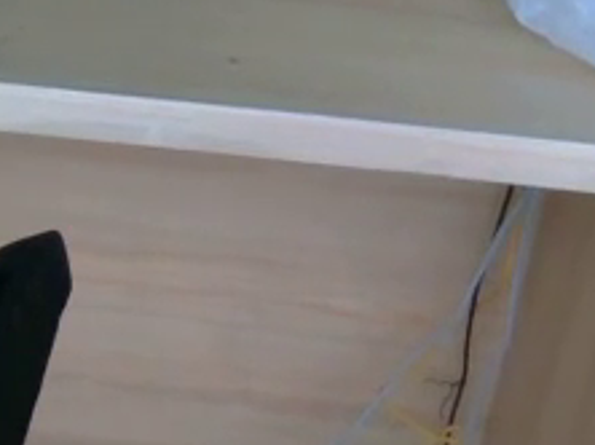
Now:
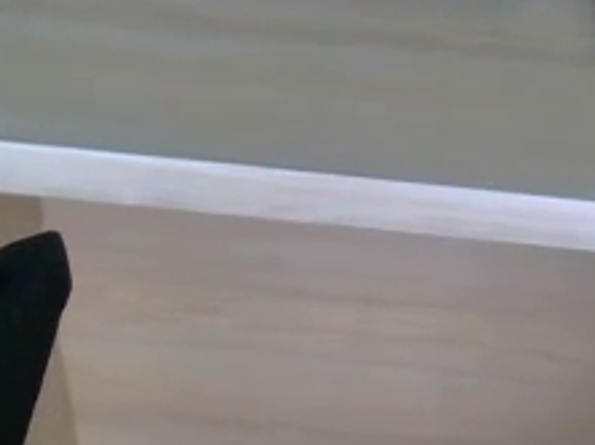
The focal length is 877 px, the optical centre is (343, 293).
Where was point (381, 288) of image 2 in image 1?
[141, 236]
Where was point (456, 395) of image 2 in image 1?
[233, 346]
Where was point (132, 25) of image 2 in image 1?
out of view
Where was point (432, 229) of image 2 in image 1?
out of view
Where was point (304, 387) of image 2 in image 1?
[88, 335]
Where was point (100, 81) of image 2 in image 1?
out of view
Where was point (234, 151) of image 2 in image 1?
out of view
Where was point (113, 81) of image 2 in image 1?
out of view
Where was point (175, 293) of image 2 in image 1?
out of view
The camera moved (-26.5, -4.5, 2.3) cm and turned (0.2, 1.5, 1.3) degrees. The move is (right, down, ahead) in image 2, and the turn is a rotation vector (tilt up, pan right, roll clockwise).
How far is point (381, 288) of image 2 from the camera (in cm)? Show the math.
Match in image 1: (141, 236)
Lens distortion: small
Without the rotation = (141, 236) rotated by (-0.2, -1.5, -1.3) degrees = (115, 244)
Parallax in x = 115 - 381 = -266 px
Pixels from centre = 115 - 343 = -228 px
Depth = (focal length * move right - pixels from centre * move ahead) / parallax = (877 * (-26.5) - (-228) * 2.3) / (-266) = (-23240.5 - (-524.4)) / (-266) = -22716.1 / (-266) = 85.4 cm
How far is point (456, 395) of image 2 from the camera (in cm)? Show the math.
Match in image 1: (233, 346)
Lens distortion: small
Without the rotation = (233, 346) rotated by (-0.2, -1.5, -1.3) degrees = (211, 352)
Parallax in x = 211 - 456 = -245 px
Pixels from centre = 211 - 343 = -132 px
Depth = (focal length * move right - pixels from centre * move ahead) / parallax = (877 * (-26.5) - (-132) * 2.3) / (-245) = (-23240.5 - (-303.6)) / (-245) = -22936.9 / (-245) = 93.6 cm
